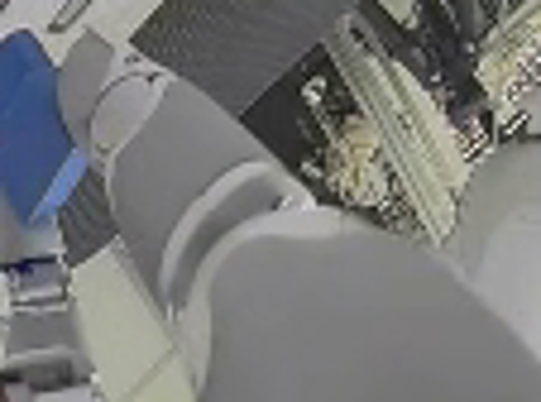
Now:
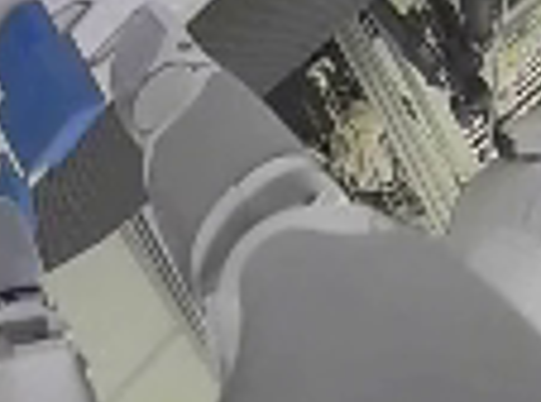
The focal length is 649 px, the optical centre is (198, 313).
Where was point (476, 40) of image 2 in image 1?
[470, 42]
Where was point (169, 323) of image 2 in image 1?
[165, 346]
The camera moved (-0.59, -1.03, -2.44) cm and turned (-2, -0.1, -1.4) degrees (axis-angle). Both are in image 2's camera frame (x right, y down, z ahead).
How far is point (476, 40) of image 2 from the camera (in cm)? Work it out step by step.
Same point in image 1: (470, 42)
Lens distortion: too large to triangulate
Depth ≈ 70.0 cm
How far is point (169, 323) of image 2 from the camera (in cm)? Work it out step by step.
Same point in image 1: (165, 346)
Lens distortion: too large to triangulate
Depth ≈ 153.7 cm
